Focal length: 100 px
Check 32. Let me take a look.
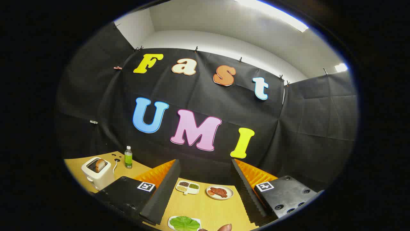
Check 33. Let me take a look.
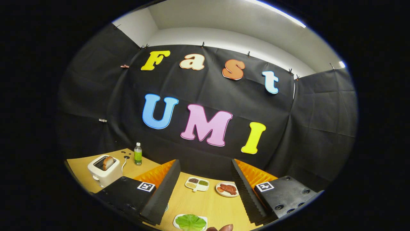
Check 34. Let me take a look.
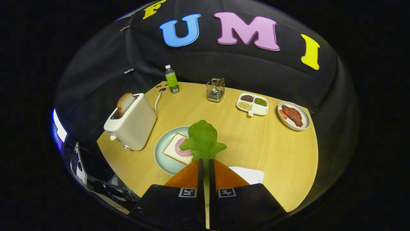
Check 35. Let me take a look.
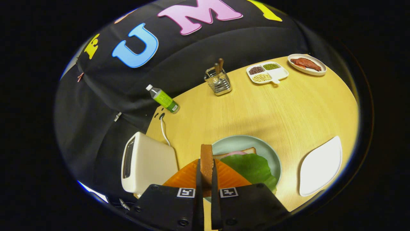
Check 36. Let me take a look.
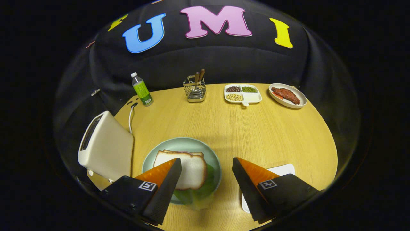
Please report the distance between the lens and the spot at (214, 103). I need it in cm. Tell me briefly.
Close to 41.7 centimeters.

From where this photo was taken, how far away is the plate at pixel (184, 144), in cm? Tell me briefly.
It's about 26.9 centimeters away.

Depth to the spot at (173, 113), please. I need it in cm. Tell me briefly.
About 40.6 centimeters from the camera.

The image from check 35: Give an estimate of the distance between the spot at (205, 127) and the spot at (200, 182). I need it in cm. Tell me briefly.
Roughly 27.2 centimeters in a straight line.

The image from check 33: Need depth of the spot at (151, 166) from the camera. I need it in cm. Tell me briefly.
Close to 66.2 centimeters.

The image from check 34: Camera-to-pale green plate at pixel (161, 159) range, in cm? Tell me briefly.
It's 30.0 centimeters away.

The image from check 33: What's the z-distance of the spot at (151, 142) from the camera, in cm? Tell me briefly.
Its depth is about 80.1 centimeters.

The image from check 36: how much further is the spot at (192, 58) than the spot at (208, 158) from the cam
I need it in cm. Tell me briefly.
About 23.9 centimeters further away.

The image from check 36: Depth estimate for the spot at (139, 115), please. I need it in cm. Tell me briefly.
The camera is 43.4 centimeters from the spot at (139, 115).

